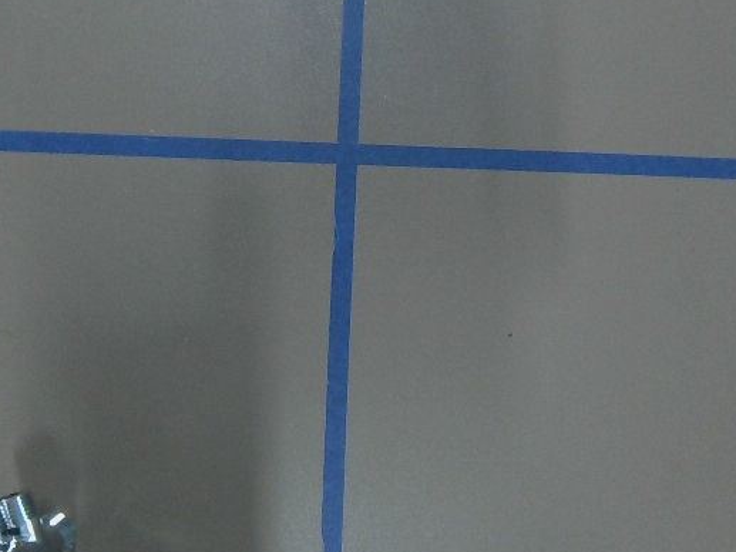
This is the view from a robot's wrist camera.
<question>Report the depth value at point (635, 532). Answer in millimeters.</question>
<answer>319 mm.</answer>
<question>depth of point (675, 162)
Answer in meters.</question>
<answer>0.322 m.</answer>
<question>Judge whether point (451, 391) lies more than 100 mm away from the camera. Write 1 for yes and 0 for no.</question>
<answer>1</answer>
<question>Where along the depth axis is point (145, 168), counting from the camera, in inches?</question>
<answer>12.3 in.</answer>
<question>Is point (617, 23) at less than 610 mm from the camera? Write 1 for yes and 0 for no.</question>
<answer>1</answer>
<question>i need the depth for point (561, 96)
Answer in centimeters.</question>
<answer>32.0 cm.</answer>
